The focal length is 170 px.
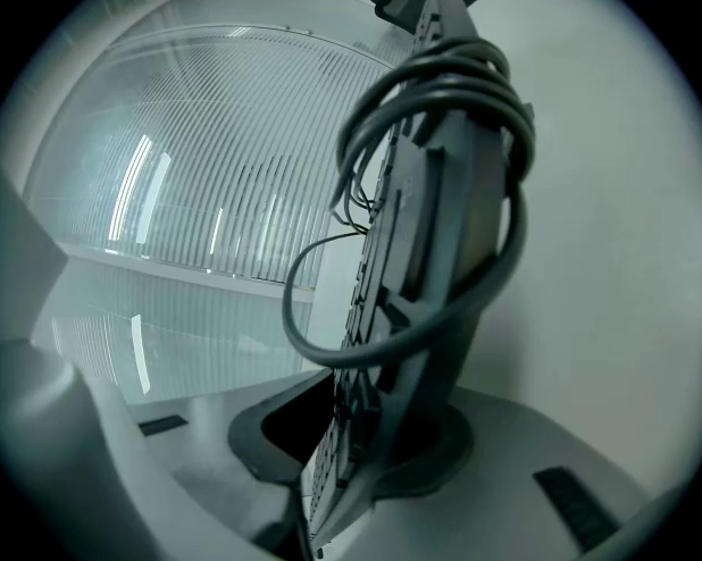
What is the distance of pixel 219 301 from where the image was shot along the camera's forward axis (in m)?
0.390

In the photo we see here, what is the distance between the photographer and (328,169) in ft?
1.494

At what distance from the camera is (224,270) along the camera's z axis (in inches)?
15.14

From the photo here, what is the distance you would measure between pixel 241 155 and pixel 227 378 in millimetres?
638

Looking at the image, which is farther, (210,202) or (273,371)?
(273,371)

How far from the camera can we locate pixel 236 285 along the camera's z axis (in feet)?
1.280

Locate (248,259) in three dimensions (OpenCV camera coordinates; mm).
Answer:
(-266, -55, 405)

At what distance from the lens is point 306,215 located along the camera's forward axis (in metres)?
0.447

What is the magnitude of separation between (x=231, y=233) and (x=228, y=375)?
402 millimetres

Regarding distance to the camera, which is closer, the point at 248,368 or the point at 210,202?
the point at 210,202

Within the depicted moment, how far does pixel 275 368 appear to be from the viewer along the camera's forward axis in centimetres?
45.1

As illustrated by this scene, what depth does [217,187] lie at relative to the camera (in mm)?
357

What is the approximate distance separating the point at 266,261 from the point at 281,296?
0.100m

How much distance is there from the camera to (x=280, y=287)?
16.91 inches

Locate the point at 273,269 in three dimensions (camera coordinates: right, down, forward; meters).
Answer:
(-0.205, -0.029, 0.430)

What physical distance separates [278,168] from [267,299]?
1.187 feet

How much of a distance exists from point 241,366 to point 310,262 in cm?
36.3

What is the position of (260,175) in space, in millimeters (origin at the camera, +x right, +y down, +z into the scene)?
(-244, -285, 394)

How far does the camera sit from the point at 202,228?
35.5 cm

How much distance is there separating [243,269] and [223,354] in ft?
0.825
